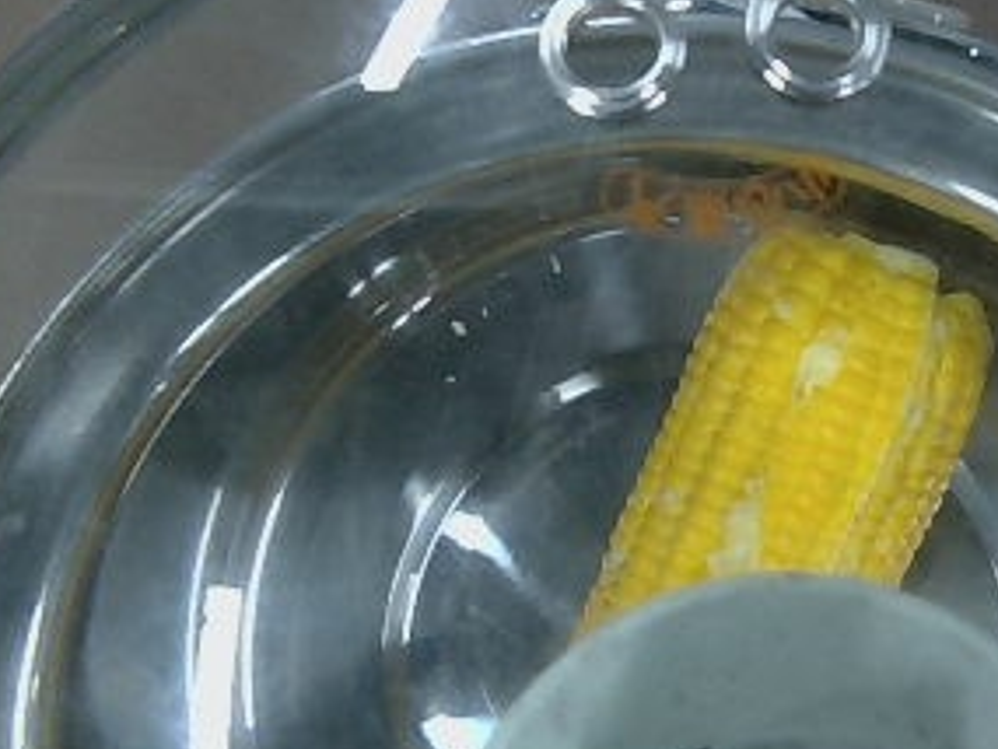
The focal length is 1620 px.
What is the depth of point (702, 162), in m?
0.247
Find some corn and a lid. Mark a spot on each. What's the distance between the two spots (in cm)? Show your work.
Corn: pixel (803, 411), depth ≈ 26.6 cm
Lid: pixel (194, 365), depth ≈ 23.2 cm
Difference across the image ≈ 9.0 cm
Depth difference = 26.6 - 23.2 = 3.4 cm
Straight-line distance = √(difference across the image² + depth difference²) = √(9.0² + 3.4²) = 9.6 cm
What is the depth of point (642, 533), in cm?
27.7
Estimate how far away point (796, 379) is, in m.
0.266
